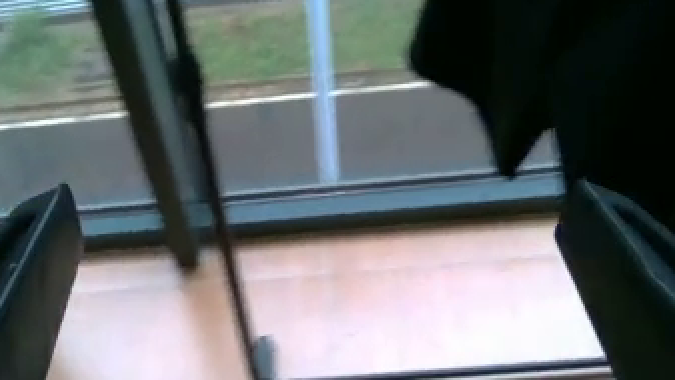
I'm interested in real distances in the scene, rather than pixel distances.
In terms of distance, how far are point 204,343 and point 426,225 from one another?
0.62m

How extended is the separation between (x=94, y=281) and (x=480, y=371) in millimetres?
925

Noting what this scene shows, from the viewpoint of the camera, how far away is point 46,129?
58.14 inches

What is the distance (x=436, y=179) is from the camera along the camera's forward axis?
5.484 ft

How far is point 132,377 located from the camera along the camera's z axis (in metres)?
1.38

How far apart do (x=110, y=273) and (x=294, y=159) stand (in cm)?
54.1

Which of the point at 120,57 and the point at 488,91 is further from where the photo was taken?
the point at 120,57

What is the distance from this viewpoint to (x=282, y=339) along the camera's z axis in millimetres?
1430

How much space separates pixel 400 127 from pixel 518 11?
819 mm

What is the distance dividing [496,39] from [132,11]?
2.150 ft

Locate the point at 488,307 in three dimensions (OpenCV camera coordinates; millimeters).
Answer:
(332, 262, 1480)

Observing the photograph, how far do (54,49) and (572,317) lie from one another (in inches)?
49.03

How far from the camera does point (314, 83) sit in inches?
57.70

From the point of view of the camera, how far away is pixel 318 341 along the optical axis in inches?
56.08

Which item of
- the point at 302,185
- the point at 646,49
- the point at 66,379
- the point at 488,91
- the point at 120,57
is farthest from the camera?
the point at 302,185

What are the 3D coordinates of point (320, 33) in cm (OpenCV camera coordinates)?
(-4.0, -32.4, 138.3)

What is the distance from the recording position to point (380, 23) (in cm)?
138.1

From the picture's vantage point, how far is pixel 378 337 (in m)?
1.43

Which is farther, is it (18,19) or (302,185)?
(302,185)

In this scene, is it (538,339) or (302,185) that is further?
(302,185)

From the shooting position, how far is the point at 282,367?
1379 millimetres

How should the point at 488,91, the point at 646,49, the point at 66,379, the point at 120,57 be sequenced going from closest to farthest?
the point at 646,49, the point at 488,91, the point at 120,57, the point at 66,379

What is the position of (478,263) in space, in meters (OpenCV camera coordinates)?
(0.327, 0.173, 1.569)
